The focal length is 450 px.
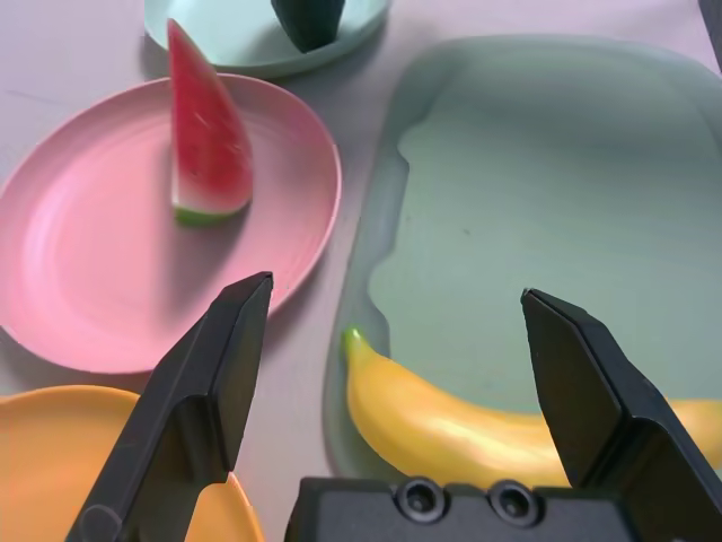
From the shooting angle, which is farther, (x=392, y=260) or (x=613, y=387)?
(x=392, y=260)

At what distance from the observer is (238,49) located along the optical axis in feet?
1.053

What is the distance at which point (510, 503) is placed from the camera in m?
0.061

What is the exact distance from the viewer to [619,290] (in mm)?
211

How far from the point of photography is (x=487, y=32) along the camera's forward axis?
1.012 feet

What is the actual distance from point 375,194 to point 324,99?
0.283 ft

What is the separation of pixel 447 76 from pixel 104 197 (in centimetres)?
22.9

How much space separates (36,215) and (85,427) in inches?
5.18

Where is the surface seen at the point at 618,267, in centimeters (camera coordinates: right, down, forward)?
(12.7, -0.3, 21.6)

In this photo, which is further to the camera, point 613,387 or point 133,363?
point 133,363

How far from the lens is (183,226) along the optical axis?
0.836 ft

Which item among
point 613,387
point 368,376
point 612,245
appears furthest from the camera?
point 612,245

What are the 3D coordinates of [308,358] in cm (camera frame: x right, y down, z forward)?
(-2.5, 4.1, 21.5)

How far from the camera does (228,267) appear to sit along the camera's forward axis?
23.8 cm

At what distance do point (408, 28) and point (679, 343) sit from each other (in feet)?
0.871

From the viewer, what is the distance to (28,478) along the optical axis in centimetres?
19.9

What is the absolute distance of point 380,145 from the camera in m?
0.271

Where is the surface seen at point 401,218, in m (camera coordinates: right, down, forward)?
(0.022, -0.030, 0.244)

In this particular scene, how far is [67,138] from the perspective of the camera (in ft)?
0.873

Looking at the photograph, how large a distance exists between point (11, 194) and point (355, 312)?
0.207 m

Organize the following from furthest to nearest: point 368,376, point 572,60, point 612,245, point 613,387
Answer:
point 572,60, point 612,245, point 368,376, point 613,387

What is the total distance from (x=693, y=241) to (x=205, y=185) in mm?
242
